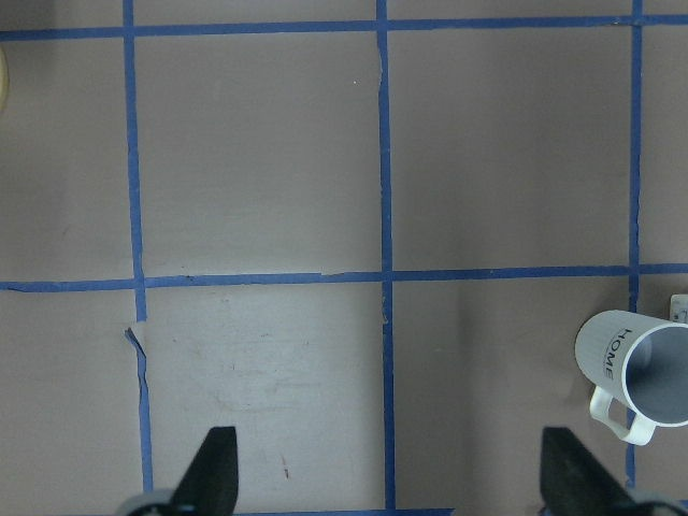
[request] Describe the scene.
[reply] A plain greyish-brown surface is divided into a grid by strips of blue tape. A white mug lies on its side at the right, with a small pale object partly visible behind it. Two dark gripper fingers show at the bottom edge.
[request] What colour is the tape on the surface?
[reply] The tape is blue.
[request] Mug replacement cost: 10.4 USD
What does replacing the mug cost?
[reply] Replacing the mug costs 10.4 USD.
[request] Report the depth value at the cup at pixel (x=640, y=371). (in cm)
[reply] 48.1
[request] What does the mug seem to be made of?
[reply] It seems to be made of ceramic.
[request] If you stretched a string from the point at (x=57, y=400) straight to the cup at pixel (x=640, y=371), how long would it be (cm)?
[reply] 56.7
